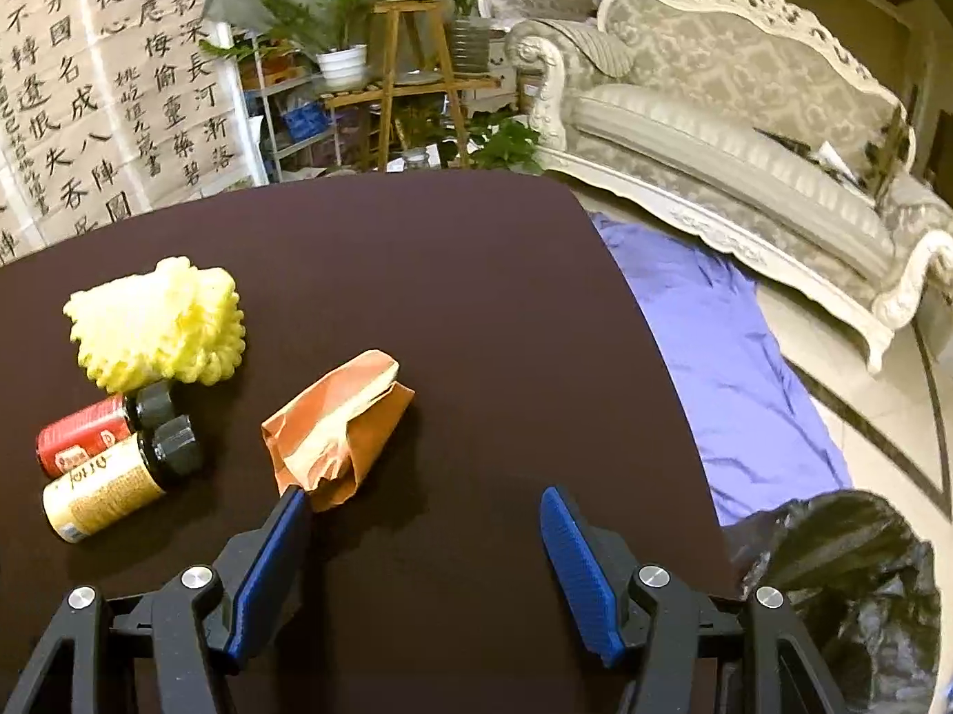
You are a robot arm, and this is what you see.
The move from the purple cloth located at (x=765, y=446) to the red bottle located at (x=83, y=434) in camera left/right, up/down and forward/back is 94.1 cm to the left, 12.4 cm up and 66.1 cm back.
Compared with the orange paper wrapper, the red bottle sits to the left in the photo.
Against the orange paper wrapper, in depth from the camera, the purple cloth located at (x=765, y=446) is farther.
